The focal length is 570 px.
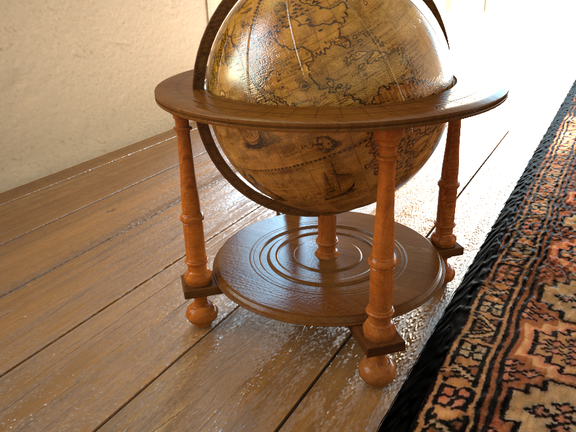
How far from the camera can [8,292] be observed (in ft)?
8.76

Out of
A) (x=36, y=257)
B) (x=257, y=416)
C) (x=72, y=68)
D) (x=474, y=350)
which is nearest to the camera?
(x=257, y=416)

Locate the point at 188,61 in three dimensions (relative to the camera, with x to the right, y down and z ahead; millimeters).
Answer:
(-934, -1452, 5308)

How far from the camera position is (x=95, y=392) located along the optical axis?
202 centimetres

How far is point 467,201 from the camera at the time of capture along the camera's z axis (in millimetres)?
3524

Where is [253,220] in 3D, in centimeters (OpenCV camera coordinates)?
(-20, 2, 336)

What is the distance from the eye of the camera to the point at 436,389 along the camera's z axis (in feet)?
6.43

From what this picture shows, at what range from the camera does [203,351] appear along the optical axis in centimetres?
222

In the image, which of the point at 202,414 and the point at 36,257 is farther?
the point at 36,257

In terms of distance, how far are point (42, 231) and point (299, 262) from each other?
174 centimetres

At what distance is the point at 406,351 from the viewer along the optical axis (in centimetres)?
219

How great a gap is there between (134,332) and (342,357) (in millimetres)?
870

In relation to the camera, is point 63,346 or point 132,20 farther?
point 132,20

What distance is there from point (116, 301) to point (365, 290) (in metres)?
1.15

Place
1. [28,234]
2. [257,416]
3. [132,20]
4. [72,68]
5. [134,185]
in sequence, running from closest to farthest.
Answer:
[257,416] < [28,234] < [134,185] < [72,68] < [132,20]

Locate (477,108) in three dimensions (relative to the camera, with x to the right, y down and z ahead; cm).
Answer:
(56, -32, 168)

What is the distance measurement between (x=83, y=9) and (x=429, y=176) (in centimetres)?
280

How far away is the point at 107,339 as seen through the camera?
2.31 metres

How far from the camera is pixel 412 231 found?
261 cm

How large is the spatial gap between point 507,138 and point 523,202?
146 centimetres

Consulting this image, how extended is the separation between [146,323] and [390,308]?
109 centimetres

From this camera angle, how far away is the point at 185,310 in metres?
2.50

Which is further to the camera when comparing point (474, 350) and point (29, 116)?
point (29, 116)
